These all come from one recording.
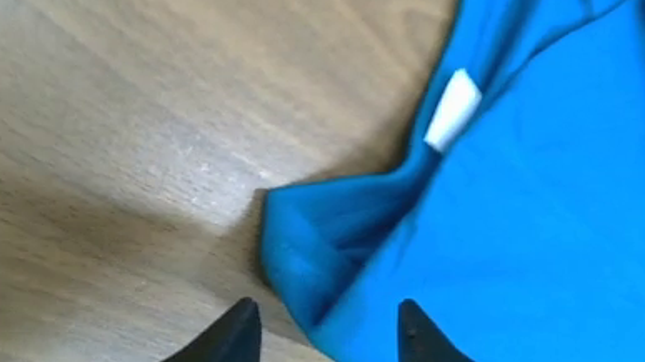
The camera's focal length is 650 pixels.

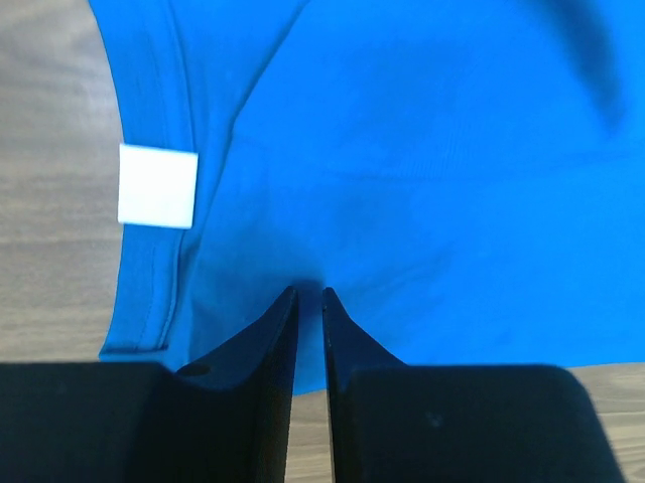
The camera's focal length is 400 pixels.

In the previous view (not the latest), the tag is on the right.
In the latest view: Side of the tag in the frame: left.
